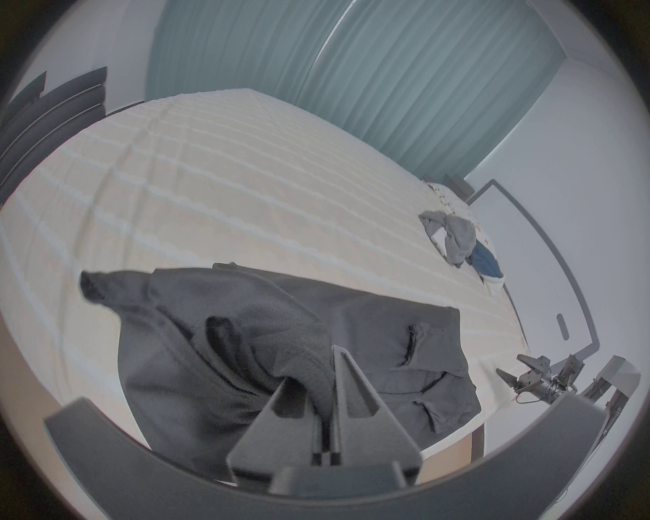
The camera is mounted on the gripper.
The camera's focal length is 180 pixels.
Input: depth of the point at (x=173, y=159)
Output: approx. 22.6 cm
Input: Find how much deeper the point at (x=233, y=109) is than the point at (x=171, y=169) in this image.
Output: approx. 25.4 cm
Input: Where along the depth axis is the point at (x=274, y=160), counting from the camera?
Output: approx. 35.8 cm
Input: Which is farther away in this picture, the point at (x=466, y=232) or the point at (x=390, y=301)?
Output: the point at (x=466, y=232)
